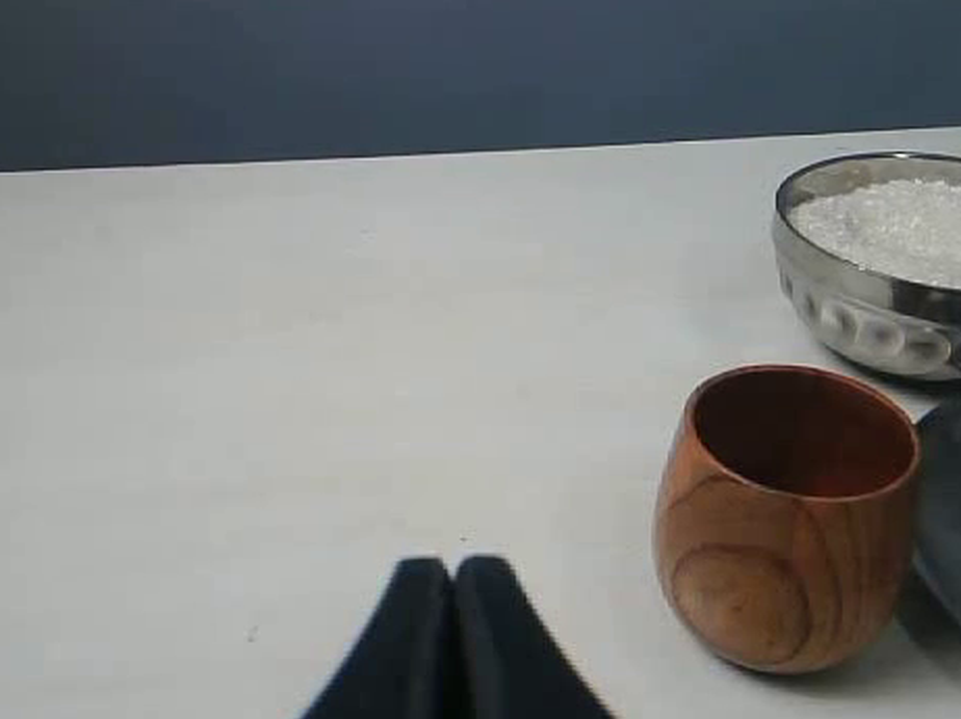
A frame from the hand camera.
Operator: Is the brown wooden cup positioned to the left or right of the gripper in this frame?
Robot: right
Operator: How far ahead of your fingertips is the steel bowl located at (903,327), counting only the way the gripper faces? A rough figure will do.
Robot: 28 cm
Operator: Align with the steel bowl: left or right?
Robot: right
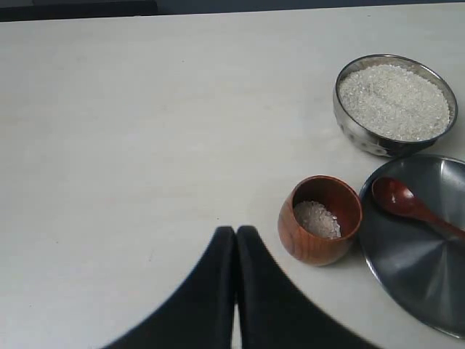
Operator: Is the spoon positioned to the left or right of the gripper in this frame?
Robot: right
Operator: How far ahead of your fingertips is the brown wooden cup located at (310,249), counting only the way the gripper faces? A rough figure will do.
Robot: 18 cm
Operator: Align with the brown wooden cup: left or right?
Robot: right
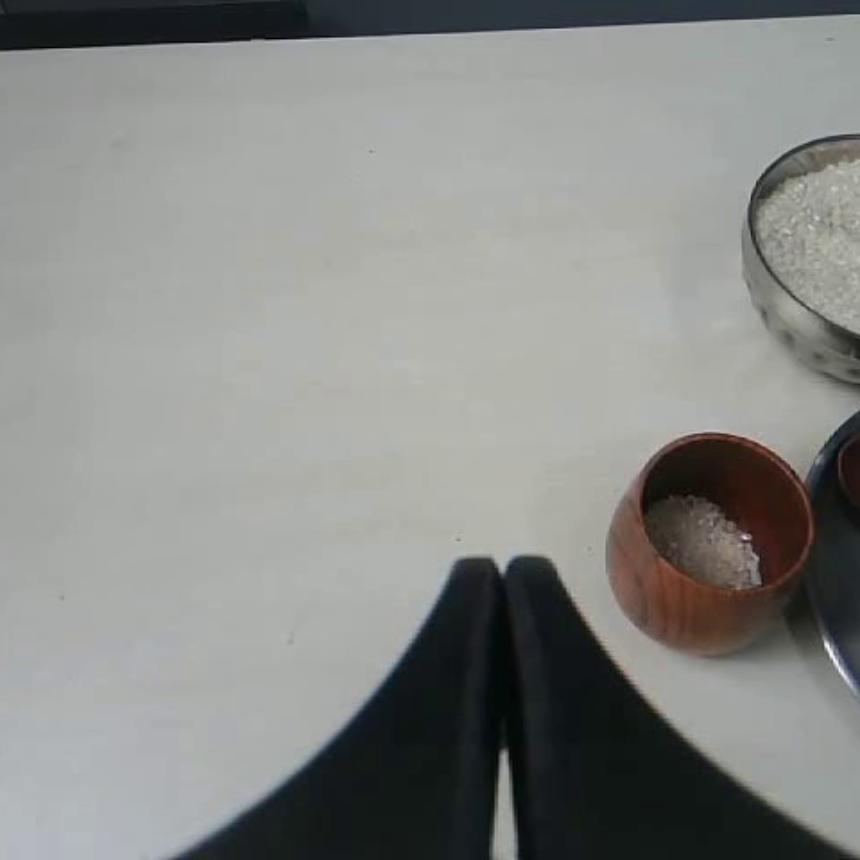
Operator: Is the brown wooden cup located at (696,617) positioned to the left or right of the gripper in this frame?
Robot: right
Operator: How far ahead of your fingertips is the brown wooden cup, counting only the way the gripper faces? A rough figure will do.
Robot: 18 cm
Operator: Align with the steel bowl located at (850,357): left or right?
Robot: right
